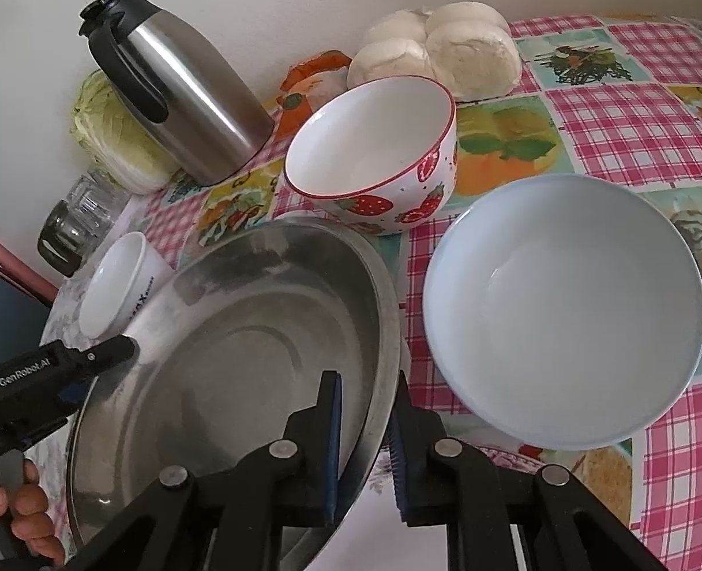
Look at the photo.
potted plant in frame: nope
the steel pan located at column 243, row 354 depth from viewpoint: 186 mm
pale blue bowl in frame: yep
